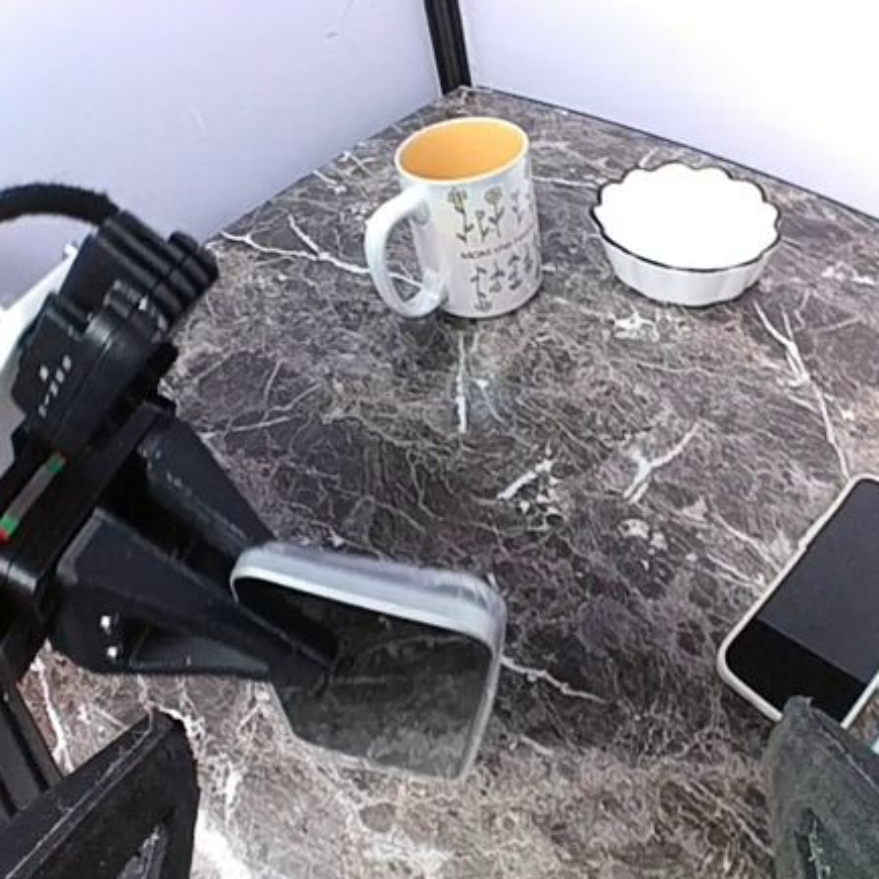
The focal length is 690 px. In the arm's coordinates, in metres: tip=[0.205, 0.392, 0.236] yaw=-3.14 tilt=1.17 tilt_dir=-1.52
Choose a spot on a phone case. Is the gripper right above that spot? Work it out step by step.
Phone case: at (734, 681)
Where the gripper would land: (541, 863)
Error right in the image: about 0.094 m
Error up in the image: about 0.077 m
Image right, in the arm's axes = (cos(yaw), sin(yaw)) = (cos(-3.14), sin(-3.14)) = (-1.000, -0.002)
Image up, in the arm's axes = (-sin(yaw), cos(yaw)) = (0.002, -1.000)
Move = error right * image right + error up * image up = 0.094 * (-1.000, -0.002) + 0.077 * (0.002, -1.000) = (-0.094, -0.077) m
Target = tip + move = (0.205, 0.392) + (-0.094, -0.077) = (0.111, 0.315) m
Distance to move = sqrt((-0.094)^2 + (-0.077)^2) = 0.122 m
Lined up (within 0.02 m)? 0.122 >= 0.02, so no
